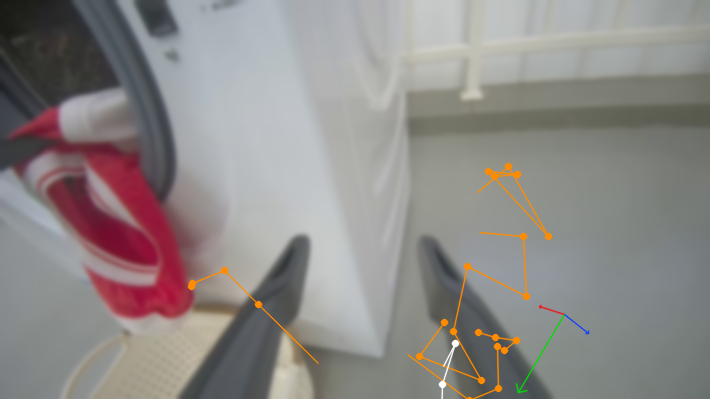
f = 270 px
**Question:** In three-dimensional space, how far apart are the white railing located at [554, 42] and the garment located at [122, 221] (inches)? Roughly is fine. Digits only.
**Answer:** 45

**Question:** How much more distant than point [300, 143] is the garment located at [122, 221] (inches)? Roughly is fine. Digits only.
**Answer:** 4

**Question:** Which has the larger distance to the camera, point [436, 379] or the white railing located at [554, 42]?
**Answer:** white railing located at [554, 42]

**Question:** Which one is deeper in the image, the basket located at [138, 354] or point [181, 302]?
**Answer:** basket located at [138, 354]

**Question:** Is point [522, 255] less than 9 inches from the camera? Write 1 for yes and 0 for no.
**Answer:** 0

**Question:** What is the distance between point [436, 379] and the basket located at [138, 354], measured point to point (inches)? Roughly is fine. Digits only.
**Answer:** 17

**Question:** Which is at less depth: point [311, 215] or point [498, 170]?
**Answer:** point [311, 215]

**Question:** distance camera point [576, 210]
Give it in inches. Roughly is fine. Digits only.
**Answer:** 23

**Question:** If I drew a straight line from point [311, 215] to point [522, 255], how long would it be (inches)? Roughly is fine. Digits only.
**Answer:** 19

